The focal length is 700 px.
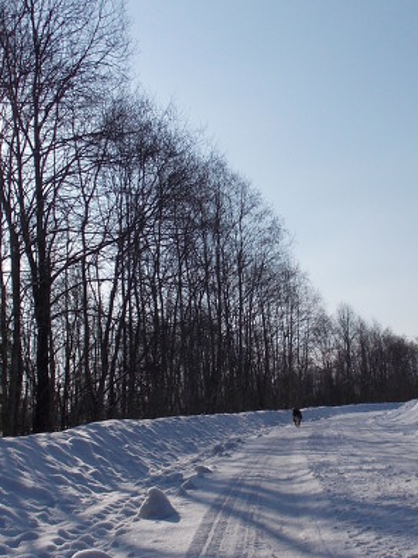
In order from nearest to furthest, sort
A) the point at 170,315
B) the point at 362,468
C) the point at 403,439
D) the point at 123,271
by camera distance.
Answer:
the point at 362,468
the point at 403,439
the point at 123,271
the point at 170,315

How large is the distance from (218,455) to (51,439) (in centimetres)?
589

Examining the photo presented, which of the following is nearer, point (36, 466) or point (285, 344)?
point (36, 466)

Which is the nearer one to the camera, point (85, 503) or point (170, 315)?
point (85, 503)

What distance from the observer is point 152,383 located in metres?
32.7

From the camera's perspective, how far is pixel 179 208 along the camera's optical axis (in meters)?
26.9

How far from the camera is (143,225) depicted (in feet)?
75.9

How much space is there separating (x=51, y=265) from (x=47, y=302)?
3.31 ft

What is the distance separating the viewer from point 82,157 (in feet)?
65.4

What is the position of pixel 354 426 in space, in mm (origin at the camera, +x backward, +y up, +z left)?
(-28924, -6218, -6134)

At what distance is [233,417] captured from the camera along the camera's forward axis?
35091mm

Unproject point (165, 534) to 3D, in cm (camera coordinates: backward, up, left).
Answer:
(-744, -284, 49)

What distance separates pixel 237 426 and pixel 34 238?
15.4 m

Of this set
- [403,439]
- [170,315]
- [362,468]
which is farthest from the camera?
[170,315]

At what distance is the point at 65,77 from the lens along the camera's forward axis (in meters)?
19.6

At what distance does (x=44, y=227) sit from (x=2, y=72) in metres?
4.09

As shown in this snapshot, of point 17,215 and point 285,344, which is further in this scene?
point 285,344

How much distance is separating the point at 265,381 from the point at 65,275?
3233 centimetres

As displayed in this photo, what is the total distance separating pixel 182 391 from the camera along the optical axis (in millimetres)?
40715

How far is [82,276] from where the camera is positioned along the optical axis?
94.6ft

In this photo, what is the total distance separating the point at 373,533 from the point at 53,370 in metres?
20.5

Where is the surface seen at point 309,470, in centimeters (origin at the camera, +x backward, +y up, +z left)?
(-1277, -359, -189)

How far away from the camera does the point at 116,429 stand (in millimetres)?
16642
